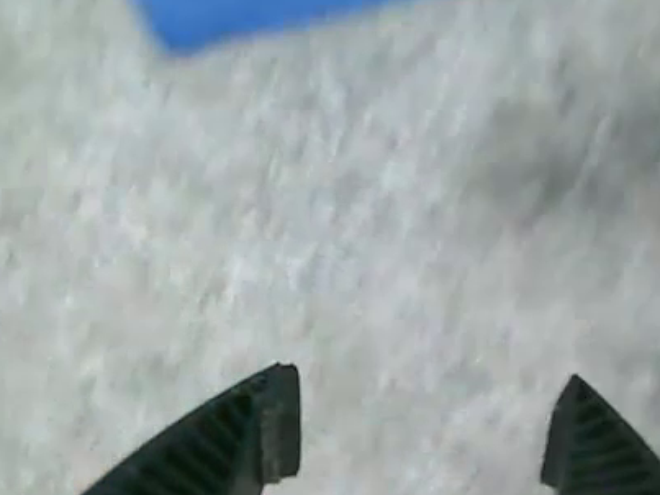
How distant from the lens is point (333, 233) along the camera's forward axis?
17.4 cm

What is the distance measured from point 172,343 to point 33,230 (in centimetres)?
4.3

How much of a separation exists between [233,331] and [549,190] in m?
0.085

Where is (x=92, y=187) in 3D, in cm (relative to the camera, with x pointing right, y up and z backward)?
(-5.5, 1.4, -17.3)

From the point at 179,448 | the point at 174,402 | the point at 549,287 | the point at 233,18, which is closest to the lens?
the point at 179,448

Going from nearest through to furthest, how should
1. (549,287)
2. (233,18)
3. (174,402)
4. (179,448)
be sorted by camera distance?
(179,448)
(233,18)
(549,287)
(174,402)

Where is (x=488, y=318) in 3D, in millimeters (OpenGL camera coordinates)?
(39, -18, -181)

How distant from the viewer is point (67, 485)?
8.57 inches

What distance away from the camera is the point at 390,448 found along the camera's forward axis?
0.666 ft

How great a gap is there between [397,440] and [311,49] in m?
0.107

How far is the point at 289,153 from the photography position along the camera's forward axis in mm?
165

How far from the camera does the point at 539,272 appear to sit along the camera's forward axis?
0.174 meters

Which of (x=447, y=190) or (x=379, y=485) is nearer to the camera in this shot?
(x=447, y=190)

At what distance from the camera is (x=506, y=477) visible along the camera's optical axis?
205mm

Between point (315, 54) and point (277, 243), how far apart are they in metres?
0.046

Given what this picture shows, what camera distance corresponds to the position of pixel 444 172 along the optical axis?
16.4cm

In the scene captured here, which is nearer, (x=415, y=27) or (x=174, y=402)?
(x=415, y=27)

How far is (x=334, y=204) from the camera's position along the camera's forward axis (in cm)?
17.0

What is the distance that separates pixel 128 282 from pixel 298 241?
4.4cm

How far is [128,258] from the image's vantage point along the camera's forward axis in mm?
181

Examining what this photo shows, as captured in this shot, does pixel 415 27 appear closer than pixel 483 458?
Yes

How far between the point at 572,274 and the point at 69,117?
0.120m

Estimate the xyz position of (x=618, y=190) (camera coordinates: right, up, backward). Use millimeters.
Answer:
(64, 13, -164)
